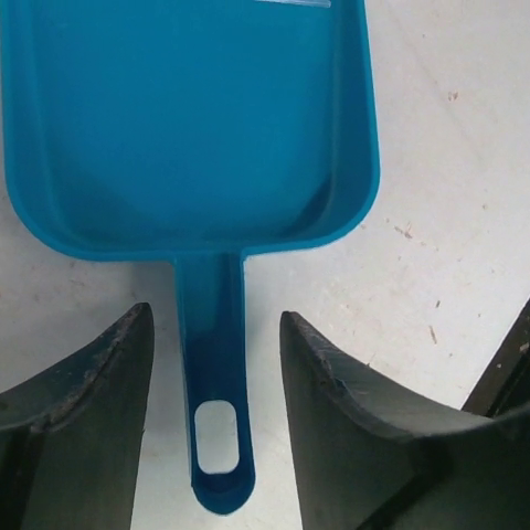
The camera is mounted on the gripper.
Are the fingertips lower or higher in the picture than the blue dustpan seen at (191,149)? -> Lower.
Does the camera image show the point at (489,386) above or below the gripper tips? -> Below.
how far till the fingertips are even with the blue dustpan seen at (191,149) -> About 5.5 centimetres.
